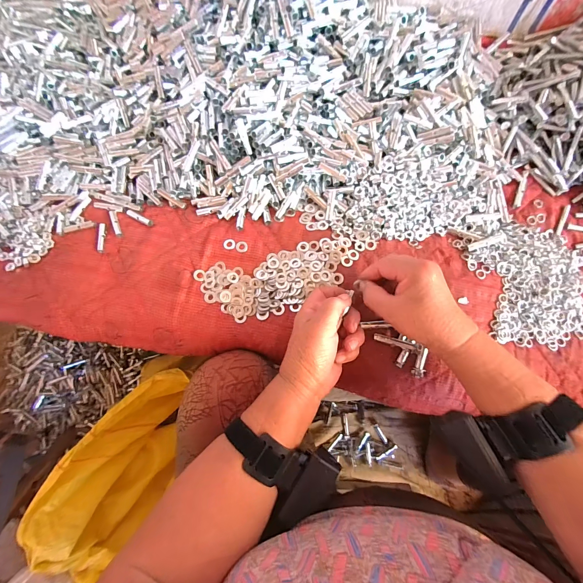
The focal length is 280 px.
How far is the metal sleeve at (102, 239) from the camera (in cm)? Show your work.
Edges: (102, 223), (100, 252)
Real size ≈ 4.3 cm
Size in the image = √((102 - 100)² + (252 - 223)²) = 29 px
Distance = focal length × real size / size in the image = 280 × 4.3 / 29 = 41.5 cm
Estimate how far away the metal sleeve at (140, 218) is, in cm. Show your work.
Edges: (125, 210), (152, 225)
Real size ≈ 4.5 cm
Size in the image = √((152 - 125)² + (225 - 210)²) = 31 px
Distance = focal length × real size / size in the image = 280 × 4.5 / 31 = 40.6 cm
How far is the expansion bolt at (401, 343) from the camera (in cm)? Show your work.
Edges: (374, 334), (421, 348)
Real size ≈ 6.2 cm
Size in the image = √((421 - 374)² + (348 - 334)²) = 49 px
Distance = focal length × real size / size in the image = 280 × 6.2 / 49 = 35.4 cm
